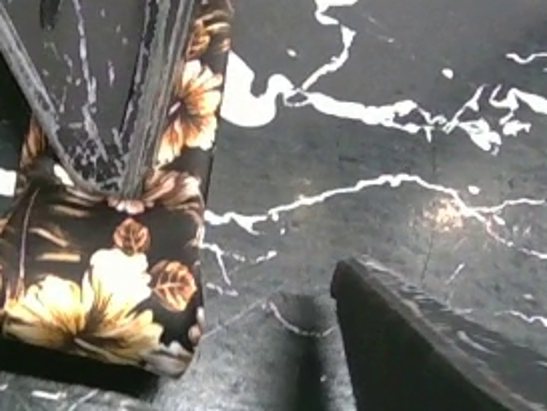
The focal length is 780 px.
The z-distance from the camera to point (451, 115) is 7.7 inches.
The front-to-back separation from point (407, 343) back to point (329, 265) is 2.1 inches.
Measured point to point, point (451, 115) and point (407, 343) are 3.6 inches apart.
